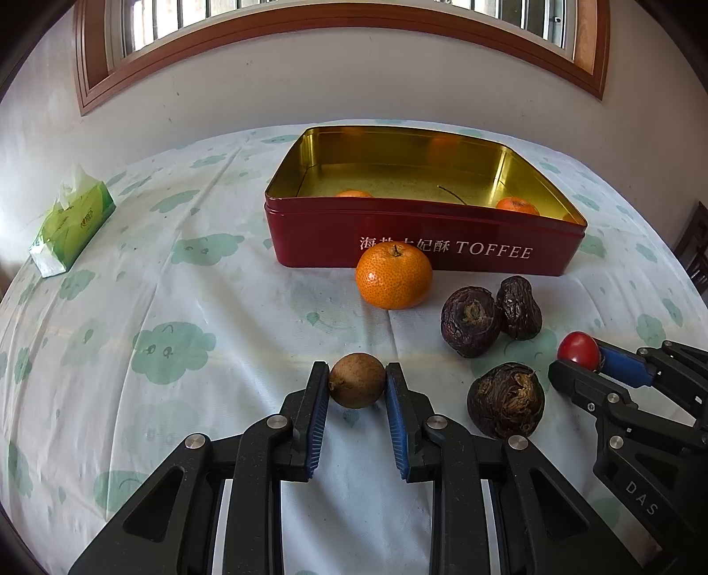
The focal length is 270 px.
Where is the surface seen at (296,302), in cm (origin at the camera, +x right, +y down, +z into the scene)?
(-3.6, 0.2, 16.0)

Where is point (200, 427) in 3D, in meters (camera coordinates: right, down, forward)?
(-0.077, 0.064, 0.108)

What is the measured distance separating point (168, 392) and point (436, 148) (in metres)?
0.339

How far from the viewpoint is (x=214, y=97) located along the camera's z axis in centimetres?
44.0

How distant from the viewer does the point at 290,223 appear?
0.152 metres

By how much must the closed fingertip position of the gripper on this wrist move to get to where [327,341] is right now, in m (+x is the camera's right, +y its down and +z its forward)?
(-0.015, -0.013, 0.013)

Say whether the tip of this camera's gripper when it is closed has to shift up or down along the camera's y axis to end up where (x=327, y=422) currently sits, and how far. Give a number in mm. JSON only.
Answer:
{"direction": "down", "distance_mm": 21}

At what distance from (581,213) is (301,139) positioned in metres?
0.364

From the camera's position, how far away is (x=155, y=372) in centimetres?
12.5

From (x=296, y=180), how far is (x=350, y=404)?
202 mm

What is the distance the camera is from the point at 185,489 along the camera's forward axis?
44mm

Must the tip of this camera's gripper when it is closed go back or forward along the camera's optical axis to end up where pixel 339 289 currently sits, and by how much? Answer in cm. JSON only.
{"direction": "forward", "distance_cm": 3.6}

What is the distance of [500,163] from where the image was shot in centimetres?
26.7

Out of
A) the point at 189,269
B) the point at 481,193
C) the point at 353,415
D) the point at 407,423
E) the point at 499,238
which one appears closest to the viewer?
the point at 407,423

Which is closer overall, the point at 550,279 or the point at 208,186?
the point at 550,279

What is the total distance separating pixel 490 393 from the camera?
103 millimetres

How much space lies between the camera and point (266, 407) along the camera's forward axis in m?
0.118

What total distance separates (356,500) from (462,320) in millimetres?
99

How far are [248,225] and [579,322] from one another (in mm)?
275

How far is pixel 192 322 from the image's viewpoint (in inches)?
5.84

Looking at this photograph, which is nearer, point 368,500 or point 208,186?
point 368,500

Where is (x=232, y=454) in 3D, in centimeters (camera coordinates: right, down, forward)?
(-3.7, 4.6, 6.5)

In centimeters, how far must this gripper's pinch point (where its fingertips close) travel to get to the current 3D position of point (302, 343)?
3.3

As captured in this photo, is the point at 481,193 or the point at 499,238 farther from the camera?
the point at 481,193

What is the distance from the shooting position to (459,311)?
0.132 m

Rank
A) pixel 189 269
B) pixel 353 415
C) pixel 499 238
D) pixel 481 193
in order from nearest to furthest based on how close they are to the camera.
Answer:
pixel 353 415 → pixel 499 238 → pixel 189 269 → pixel 481 193

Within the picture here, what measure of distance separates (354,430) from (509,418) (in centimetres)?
6.9
